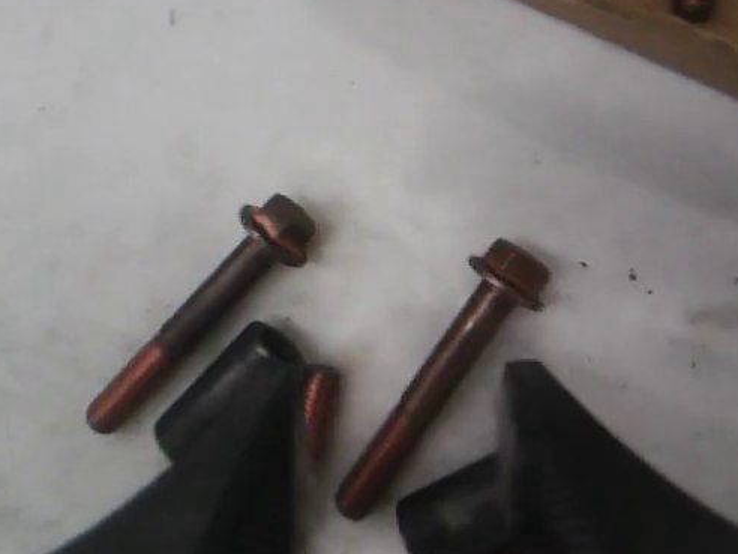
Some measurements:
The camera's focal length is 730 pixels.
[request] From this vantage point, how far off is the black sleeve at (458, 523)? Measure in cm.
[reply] I'd estimate 16.5 cm.
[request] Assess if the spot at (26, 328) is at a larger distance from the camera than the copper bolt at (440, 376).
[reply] Yes
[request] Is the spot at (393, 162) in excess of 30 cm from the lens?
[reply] No
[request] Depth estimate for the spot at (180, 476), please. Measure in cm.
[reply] Looks like 8.5 cm.
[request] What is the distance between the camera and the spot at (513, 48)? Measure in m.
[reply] The spot at (513, 48) sits about 0.177 m away.
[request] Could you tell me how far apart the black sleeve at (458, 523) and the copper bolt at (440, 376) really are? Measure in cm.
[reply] Around 3.1 cm, point to point.
